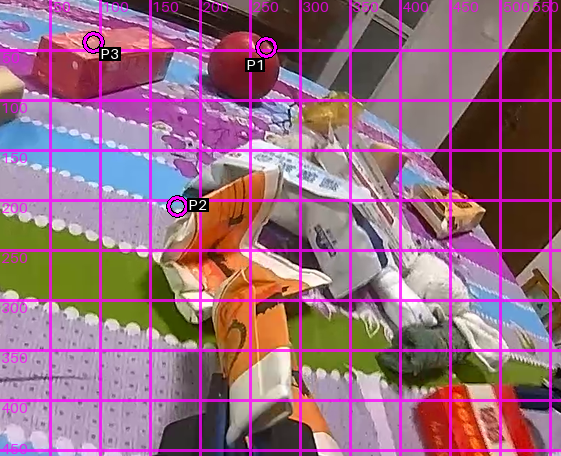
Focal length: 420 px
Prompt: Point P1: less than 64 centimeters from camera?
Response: Yes

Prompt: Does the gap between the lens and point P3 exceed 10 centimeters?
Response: Yes

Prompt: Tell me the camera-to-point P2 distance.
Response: 25.3 centimeters

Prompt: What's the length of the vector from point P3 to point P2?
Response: 17.4 centimeters

